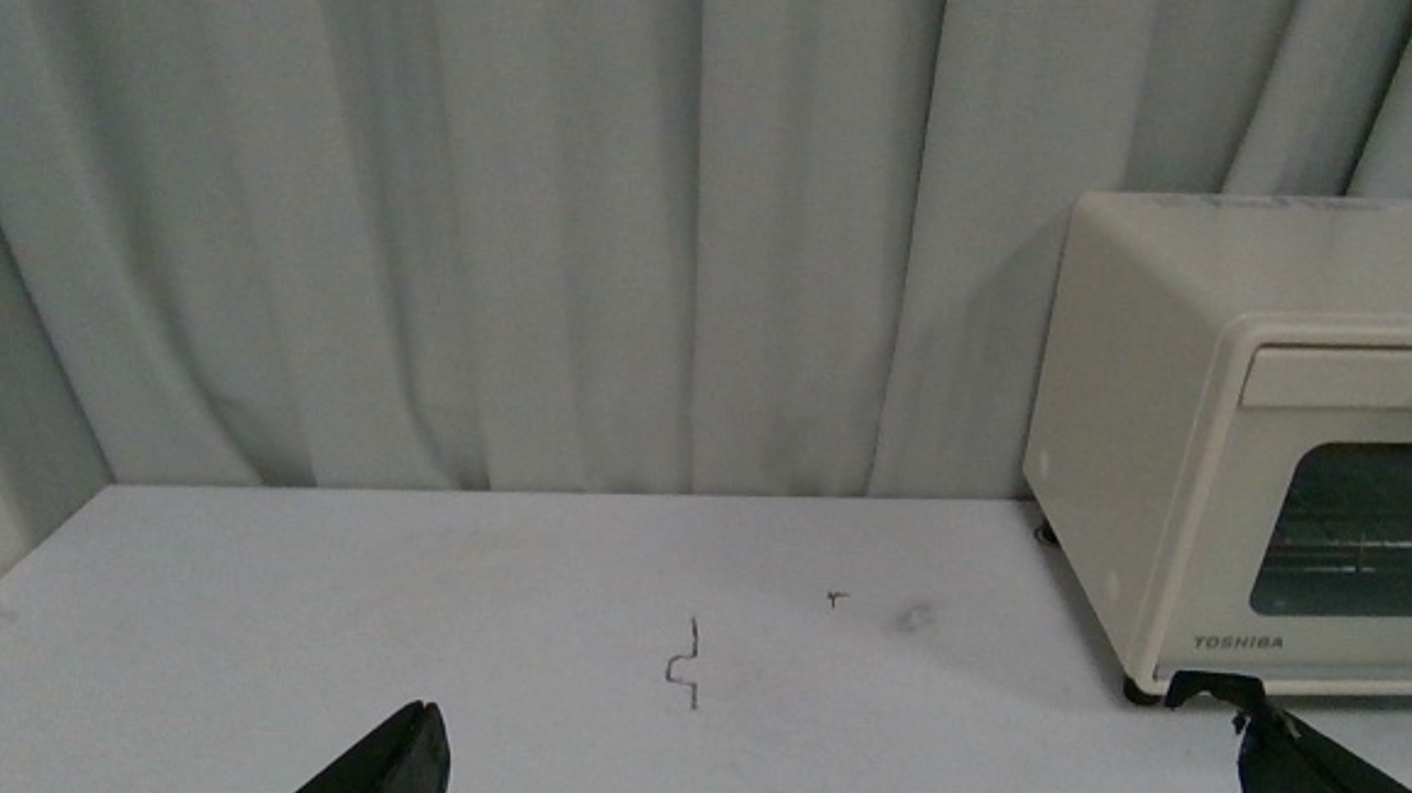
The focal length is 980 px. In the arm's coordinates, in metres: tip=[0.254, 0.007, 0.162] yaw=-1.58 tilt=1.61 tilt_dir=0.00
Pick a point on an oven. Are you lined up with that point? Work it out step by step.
Oven: pixel (1288, 493)
Where the gripper would land if lowered straight down: below the picture
Error right in the picture ≈ 0.233 m
Error up in the picture ≈ 0.293 m
Picture right, in the arm's axes = (cos(yaw), sin(yaw)) = (cos(-1.58), sin(-1.58)) = (-0.009, -1.000)
Picture up, in the arm's axes = (-sin(yaw), cos(yaw)) = (1.000, -0.009)
Move = error right · picture right + error up · picture up = 0.233 · (-0.009, -1.000) + 0.293 · (1.000, -0.009) = (0.291, -0.236) m
New position = tip + move = (0.254, 0.007) + (0.291, -0.236) = (0.545, -0.229) m
Distance to move = √(0.291² + (-0.236)²) = 0.375 m
Lined up (within 0.02 m)? 0.375 ≥ 0.02, so no
